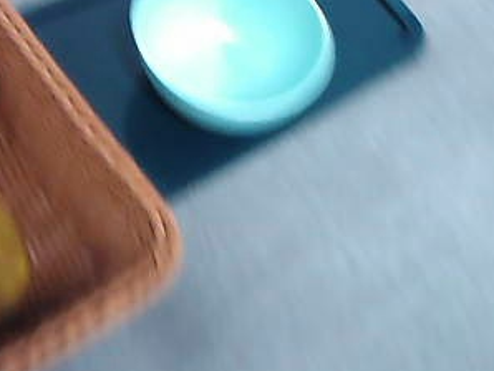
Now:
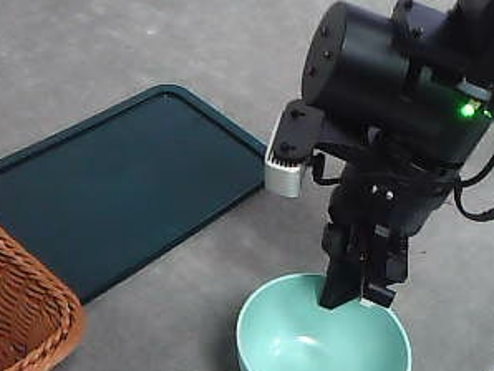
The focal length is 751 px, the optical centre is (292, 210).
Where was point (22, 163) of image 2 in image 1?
out of view
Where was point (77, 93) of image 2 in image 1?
out of view
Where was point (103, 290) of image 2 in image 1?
[197, 182]
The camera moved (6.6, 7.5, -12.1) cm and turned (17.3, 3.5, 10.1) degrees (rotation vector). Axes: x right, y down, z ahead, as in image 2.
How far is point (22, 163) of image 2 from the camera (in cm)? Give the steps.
Same point in image 1: out of view, so can't triangulate
Depth by eye: about 64.9 cm
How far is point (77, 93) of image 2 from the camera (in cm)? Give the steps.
Same point in image 1: out of view, so can't triangulate
Depth by eye: about 73.3 cm
